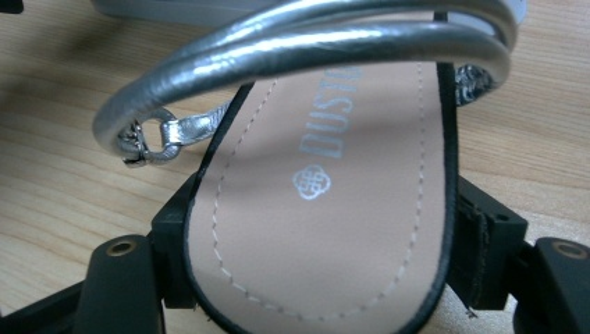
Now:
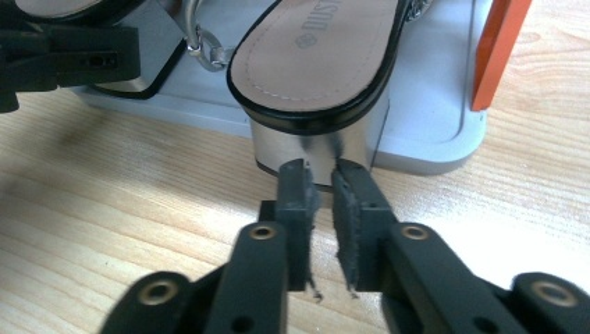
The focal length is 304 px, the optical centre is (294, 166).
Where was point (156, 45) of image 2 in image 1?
out of view
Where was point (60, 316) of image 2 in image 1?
[77, 199]
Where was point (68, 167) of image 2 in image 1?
[84, 68]
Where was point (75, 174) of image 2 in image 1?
[92, 73]
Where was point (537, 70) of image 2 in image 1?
out of view
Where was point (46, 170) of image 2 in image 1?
[59, 71]
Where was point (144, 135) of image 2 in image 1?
[166, 38]
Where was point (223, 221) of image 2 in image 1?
hidden
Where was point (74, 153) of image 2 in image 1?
[90, 56]
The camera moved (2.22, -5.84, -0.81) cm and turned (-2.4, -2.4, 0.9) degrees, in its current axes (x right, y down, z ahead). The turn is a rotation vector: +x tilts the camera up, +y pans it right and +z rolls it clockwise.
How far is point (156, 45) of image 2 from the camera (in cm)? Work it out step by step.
Same point in image 1: out of view, so can't triangulate
Estimated depth ≈ 16.2 cm
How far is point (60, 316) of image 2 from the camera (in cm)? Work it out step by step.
Same point in image 1: (77, 199)
Lens distortion: small
Without the rotation = (77, 199) rotated by (2.4, 2.4, -0.9) degrees = (97, 189)
Shift in y = 189 - 316 = -127 px
Pixels from centre = 189 - 166 = 23 px
Depth = (focal length · move down - pixels from centre · move ahead) / shift = (304 · (-5.84) - 23 · (-0.81)) / (-127) = (-1775.36 - (-18.63)) / (-127) = -1756.73 / (-127) = 13.8 cm
